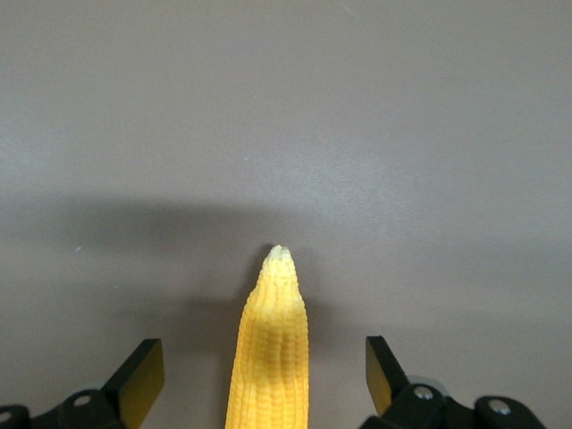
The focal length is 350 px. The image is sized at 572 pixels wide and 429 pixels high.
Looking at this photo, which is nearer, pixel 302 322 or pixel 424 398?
pixel 424 398

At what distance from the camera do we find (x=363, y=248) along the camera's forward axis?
0.729ft

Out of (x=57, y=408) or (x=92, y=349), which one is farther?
(x=92, y=349)

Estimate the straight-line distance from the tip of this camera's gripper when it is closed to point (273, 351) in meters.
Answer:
0.016

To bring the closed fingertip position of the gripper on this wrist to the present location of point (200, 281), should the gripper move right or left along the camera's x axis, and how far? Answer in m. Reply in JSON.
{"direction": "left", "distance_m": 0.044}

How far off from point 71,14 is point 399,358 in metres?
0.297

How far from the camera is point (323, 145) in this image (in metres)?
0.218

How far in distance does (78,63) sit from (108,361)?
0.606ft

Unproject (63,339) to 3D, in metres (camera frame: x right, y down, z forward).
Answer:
(-0.140, 0.077, 0.213)

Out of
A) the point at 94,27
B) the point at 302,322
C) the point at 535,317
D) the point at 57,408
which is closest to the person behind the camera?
the point at 57,408

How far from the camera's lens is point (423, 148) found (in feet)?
0.728

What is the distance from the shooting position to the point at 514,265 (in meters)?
0.228

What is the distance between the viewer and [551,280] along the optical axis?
23.0 cm

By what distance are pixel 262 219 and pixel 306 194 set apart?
0.032 meters

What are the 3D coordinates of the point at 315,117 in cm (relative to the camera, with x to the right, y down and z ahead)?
(1.7, -6.2, 21.7)

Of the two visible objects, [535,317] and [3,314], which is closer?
[3,314]

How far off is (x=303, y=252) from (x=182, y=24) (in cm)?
15.9

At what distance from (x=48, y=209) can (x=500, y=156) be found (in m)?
0.288

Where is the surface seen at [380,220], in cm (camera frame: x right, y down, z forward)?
(5.9, 0.3, 22.2)

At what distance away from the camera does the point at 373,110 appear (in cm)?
21.9

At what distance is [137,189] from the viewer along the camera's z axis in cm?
21.3

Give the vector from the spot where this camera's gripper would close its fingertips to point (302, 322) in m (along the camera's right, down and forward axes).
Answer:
(0.018, -0.003, 0.021)

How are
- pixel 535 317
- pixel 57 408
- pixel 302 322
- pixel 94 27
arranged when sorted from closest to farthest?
pixel 57 408 < pixel 302 322 < pixel 94 27 < pixel 535 317

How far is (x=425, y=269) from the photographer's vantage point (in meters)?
0.225

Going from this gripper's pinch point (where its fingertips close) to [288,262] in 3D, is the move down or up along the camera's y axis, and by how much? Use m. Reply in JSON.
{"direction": "up", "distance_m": 0.034}

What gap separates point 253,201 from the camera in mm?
217
